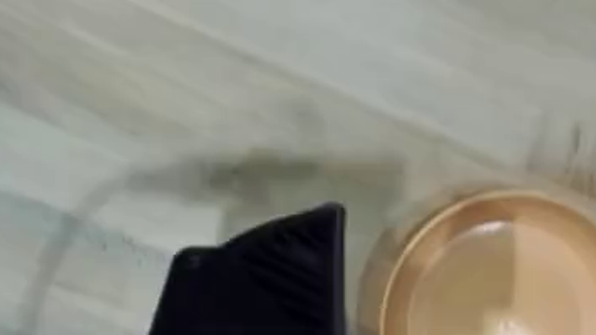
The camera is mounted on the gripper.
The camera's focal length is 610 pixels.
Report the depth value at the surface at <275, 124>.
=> Roughly 40.1cm.
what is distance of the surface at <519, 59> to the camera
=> It's roughly 41.2cm from the lens.
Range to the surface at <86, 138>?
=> Its depth is about 39.6cm.
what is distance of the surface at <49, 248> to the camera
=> Maybe 38.9cm.
